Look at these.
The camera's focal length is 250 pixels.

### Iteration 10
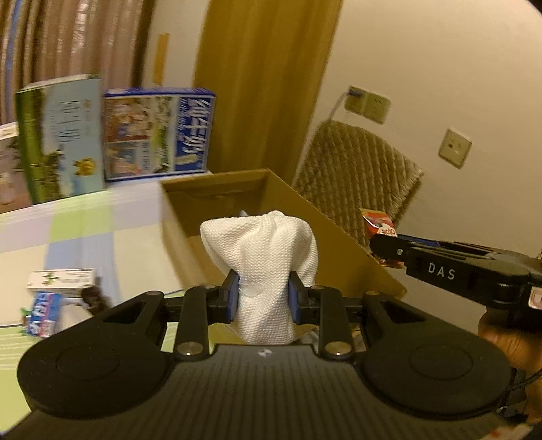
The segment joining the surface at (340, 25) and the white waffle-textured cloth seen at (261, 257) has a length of 99.3 cm.
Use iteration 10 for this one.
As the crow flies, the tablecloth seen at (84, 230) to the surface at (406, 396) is 53.8 cm.
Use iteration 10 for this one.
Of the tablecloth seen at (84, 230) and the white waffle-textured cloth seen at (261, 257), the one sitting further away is the tablecloth.

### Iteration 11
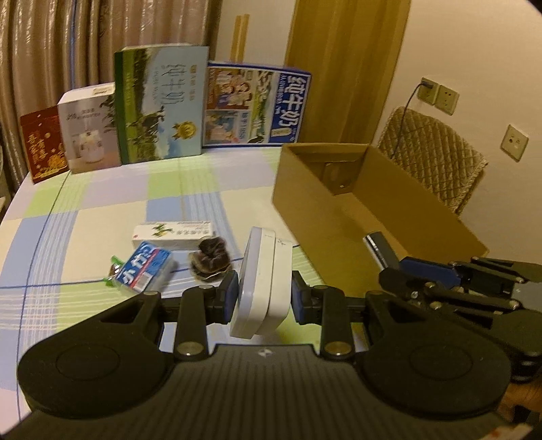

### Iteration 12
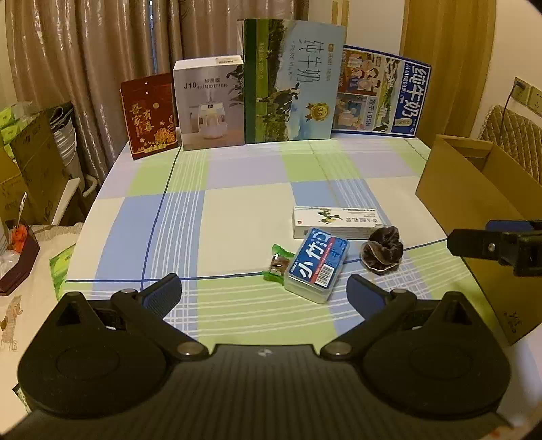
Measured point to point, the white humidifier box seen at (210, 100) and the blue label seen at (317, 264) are 36.5 cm apart.

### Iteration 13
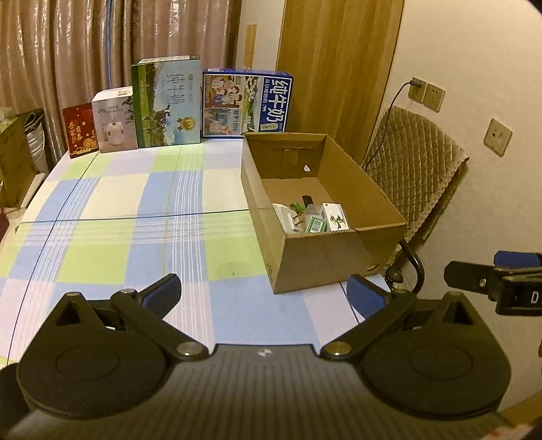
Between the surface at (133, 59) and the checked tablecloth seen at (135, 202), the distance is 127.7 cm.
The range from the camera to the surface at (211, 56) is 136.0 cm.

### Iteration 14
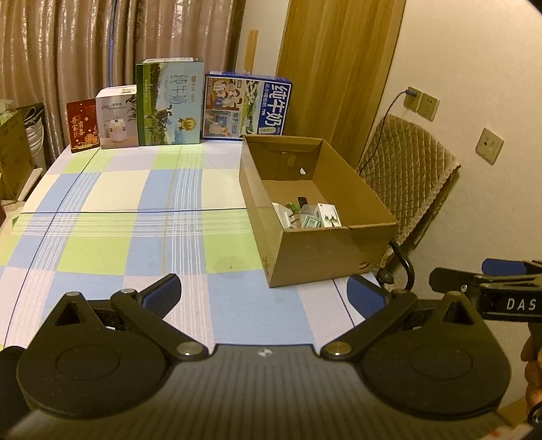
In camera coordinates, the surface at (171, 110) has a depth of 68.3 cm.
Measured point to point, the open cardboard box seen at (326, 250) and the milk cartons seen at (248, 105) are 58.6 cm apart.
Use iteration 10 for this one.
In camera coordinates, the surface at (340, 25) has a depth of 73.0 cm.
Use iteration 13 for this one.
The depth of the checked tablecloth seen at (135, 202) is 52.7 cm.
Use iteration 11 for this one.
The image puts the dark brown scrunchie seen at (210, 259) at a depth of 34.0 cm.
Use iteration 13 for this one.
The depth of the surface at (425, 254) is 83.0 cm.
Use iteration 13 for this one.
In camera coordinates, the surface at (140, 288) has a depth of 36.6 cm.
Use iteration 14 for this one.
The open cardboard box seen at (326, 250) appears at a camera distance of 37.8 cm.
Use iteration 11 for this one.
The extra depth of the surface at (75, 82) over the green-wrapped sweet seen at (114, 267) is 62.0 cm.
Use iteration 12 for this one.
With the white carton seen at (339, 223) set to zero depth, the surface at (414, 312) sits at -25.2 cm.
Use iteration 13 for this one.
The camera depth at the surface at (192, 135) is 74.2 cm.
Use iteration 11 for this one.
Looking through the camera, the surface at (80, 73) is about 90.5 cm away.
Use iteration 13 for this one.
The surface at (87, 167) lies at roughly 61.2 cm from the camera.
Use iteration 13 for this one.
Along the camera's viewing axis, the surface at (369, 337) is 6.3 cm out.
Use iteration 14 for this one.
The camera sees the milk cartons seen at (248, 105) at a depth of 76.9 cm.
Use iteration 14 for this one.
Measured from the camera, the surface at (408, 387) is 4.0 cm away.
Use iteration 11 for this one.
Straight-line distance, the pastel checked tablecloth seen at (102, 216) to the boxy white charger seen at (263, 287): 40.2 cm.
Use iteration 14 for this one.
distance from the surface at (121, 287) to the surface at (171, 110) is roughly 54.6 cm
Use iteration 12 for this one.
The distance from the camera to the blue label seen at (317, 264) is 27.7 cm.
